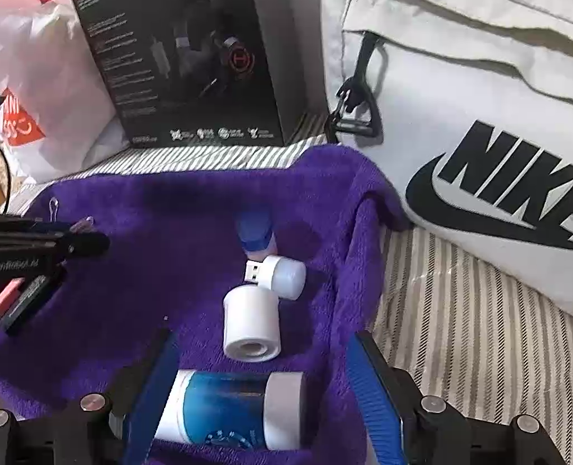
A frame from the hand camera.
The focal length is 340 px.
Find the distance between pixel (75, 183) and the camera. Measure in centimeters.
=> 30.0 centimeters
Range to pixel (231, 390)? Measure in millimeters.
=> 128 millimeters
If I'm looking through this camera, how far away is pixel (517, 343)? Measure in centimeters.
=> 15.6 centimeters
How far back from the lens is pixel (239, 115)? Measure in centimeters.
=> 32.8 centimeters
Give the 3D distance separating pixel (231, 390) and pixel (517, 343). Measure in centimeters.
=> 15.9 centimeters
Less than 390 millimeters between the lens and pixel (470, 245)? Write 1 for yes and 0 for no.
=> 1
